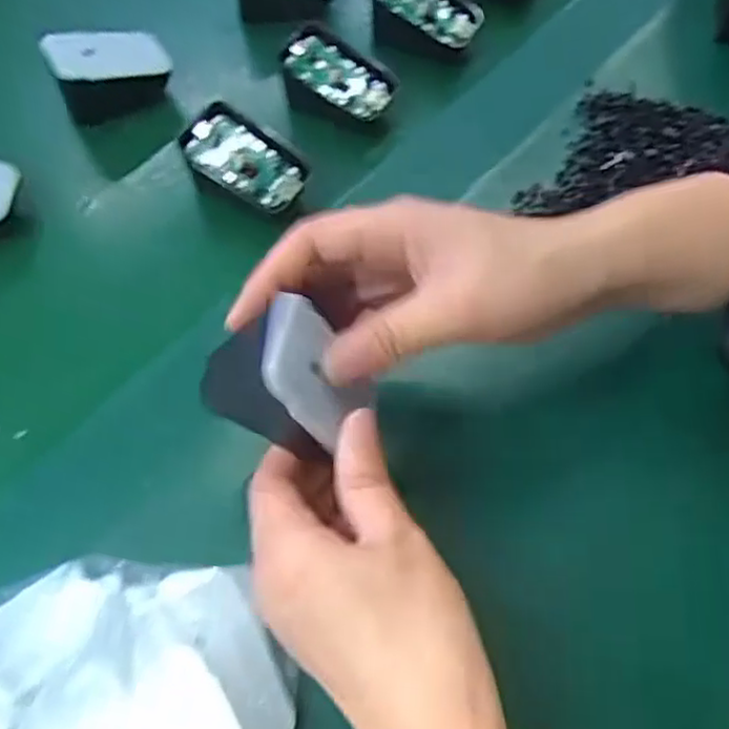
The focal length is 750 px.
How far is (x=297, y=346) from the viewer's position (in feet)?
0.86

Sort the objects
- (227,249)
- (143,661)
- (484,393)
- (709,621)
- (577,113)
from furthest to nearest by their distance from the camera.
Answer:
(577,113) > (227,249) > (484,393) > (709,621) > (143,661)

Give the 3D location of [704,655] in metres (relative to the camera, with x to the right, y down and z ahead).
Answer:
(0.146, 0.125, 0.322)

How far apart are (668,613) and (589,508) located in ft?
0.18

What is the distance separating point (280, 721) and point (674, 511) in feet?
0.65

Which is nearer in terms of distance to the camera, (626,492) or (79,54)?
(626,492)

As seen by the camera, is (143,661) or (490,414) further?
(490,414)

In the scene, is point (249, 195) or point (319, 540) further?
point (249, 195)

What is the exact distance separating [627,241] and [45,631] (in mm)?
267

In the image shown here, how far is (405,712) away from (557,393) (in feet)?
0.65

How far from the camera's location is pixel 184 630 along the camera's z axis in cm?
28.9

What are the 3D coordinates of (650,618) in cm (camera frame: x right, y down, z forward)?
(12.7, 11.3, 33.3)

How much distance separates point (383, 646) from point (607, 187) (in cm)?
30.4

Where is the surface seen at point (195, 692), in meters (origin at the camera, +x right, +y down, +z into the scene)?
(-0.062, 0.120, 0.274)

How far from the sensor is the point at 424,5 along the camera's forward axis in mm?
475

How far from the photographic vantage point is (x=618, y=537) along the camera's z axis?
1.145 feet

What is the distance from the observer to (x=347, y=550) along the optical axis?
0.24 meters

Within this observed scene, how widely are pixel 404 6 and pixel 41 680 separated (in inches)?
16.53

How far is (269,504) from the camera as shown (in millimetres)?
263

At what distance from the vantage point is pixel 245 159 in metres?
0.41

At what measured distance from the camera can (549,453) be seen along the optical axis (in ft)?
1.19

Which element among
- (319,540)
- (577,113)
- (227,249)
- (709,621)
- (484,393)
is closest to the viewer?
(319,540)

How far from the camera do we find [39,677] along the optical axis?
27.0 cm
